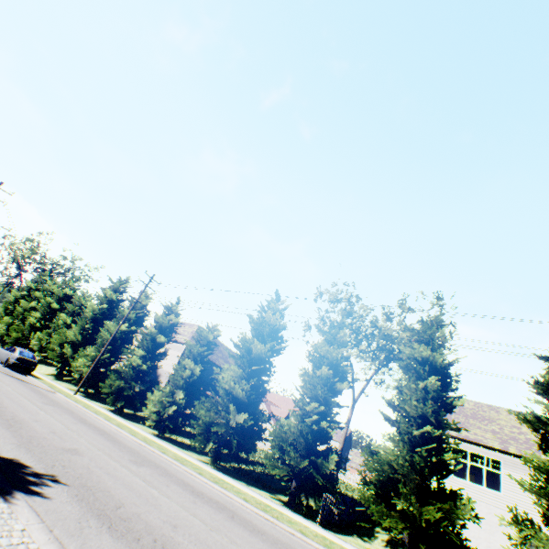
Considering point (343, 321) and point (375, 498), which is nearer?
point (375, 498)

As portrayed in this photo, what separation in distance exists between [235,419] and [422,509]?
1043 centimetres

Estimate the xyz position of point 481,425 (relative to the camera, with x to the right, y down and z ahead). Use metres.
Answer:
(16.09, 11.88, 22.26)

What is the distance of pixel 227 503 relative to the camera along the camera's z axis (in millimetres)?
10651

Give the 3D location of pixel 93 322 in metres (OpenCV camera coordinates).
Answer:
(-19.98, 5.48, 32.37)

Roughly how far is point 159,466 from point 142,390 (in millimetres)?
13310

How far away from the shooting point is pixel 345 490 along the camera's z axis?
22.4 meters

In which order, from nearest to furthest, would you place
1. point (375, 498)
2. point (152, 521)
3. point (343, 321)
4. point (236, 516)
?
point (152, 521) < point (236, 516) < point (375, 498) < point (343, 321)

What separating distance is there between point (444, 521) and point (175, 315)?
2418 cm

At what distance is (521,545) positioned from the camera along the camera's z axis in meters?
10.7

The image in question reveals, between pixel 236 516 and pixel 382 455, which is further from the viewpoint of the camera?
pixel 382 455

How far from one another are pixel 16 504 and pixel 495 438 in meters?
27.0

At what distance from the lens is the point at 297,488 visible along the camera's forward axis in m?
14.9

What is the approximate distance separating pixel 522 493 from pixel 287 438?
15882 mm

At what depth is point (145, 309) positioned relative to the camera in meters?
28.3

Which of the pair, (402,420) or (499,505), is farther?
(499,505)

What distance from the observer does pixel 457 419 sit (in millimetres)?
23146

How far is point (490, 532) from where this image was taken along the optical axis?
1762cm

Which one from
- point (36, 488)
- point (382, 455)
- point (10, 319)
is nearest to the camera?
point (36, 488)

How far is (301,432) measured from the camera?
15684 millimetres

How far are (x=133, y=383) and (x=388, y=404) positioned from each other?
63.4 feet

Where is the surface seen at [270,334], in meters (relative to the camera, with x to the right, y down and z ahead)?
(-0.25, 4.54, 21.48)

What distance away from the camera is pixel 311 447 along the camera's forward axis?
15.5 meters
